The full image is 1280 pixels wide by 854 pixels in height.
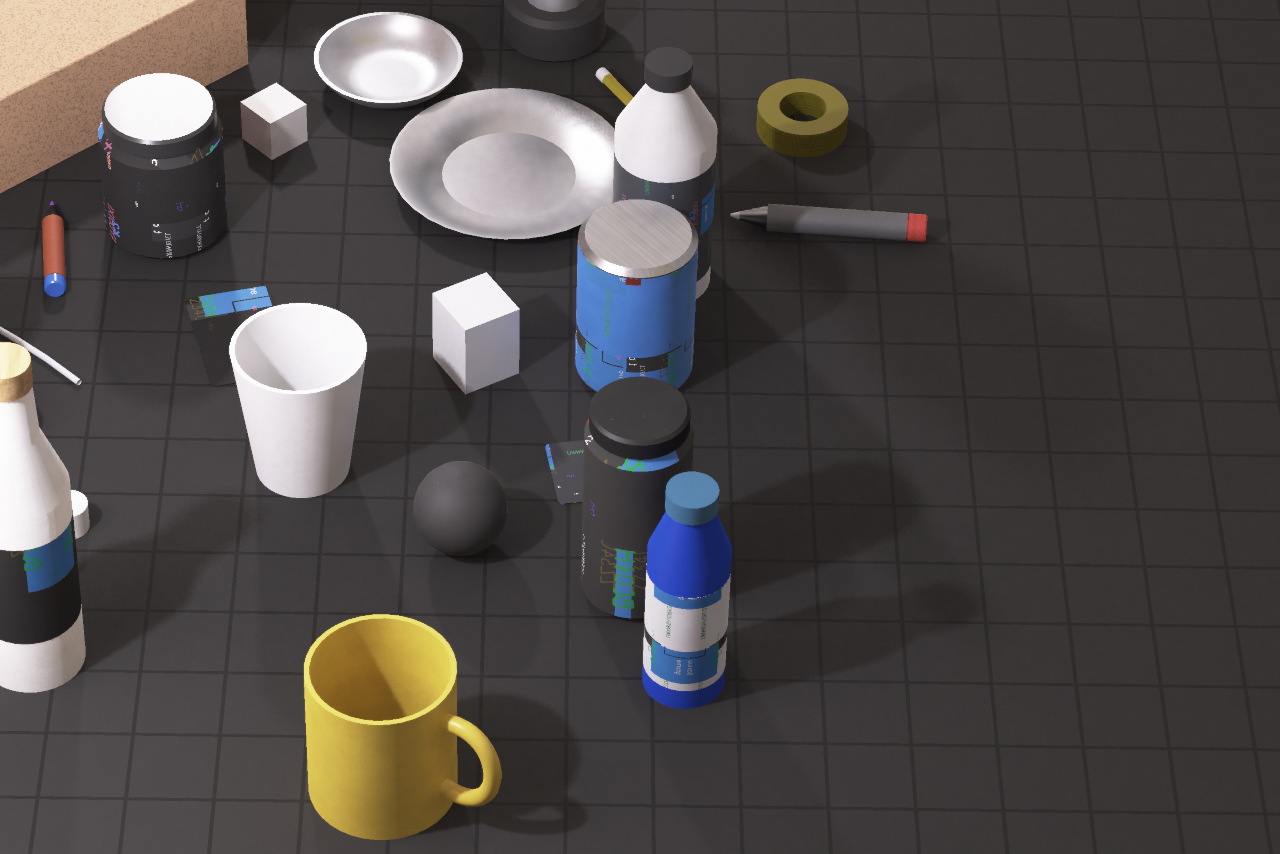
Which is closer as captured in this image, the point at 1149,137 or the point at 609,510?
the point at 609,510

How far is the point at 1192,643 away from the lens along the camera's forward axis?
244.5 cm

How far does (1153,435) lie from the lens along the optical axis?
257.7 centimetres

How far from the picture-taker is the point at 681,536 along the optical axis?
7.592 feet

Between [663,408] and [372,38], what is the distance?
1.865ft

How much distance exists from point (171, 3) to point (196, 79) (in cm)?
6.6

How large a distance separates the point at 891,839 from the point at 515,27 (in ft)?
2.453

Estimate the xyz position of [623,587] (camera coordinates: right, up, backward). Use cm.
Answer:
(-1.0, -9.4, -242.3)

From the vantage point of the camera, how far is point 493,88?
110.84 inches

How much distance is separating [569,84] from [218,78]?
23.9 centimetres

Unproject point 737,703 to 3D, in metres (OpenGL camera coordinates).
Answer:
(0.057, -0.160, -2.400)

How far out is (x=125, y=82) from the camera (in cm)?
265.0

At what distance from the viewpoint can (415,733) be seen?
2264 millimetres

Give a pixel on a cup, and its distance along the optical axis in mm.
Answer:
[299,394], 2442 mm

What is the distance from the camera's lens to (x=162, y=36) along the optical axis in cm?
275.0

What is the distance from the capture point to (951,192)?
9.012 ft

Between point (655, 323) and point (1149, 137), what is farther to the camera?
point (1149, 137)

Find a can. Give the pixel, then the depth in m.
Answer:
[635, 294], 2.521 m
